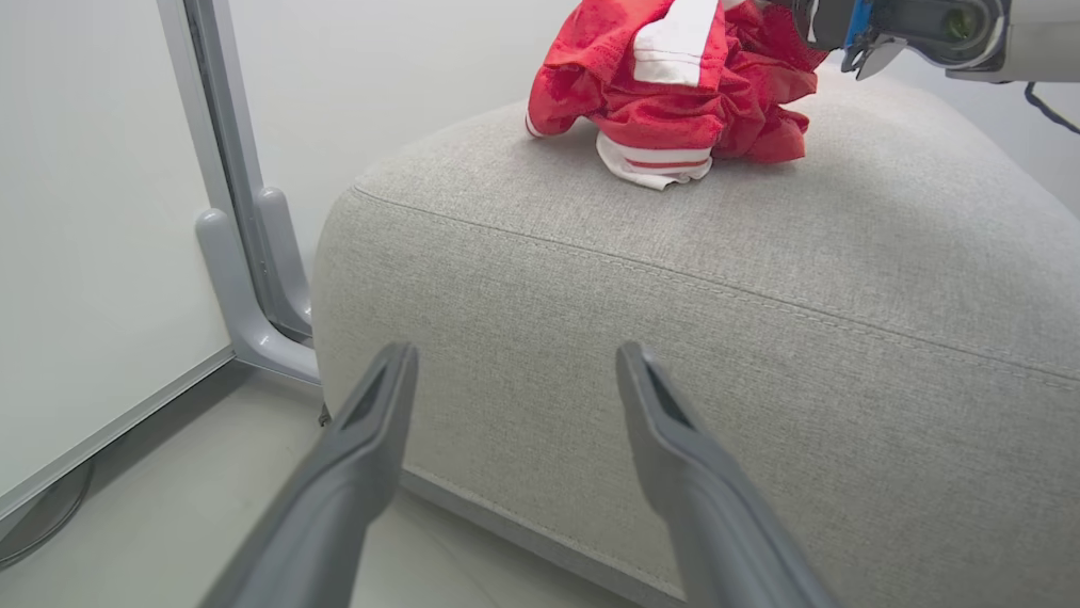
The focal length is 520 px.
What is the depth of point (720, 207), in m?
0.306
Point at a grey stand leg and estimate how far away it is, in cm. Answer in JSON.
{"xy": [261, 345], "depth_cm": 63.8}
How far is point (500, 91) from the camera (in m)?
1.052
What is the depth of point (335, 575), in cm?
7.0
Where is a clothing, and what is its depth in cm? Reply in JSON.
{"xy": [678, 62], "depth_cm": 27.9}
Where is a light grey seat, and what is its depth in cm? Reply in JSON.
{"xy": [939, 380], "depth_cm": 23.7}
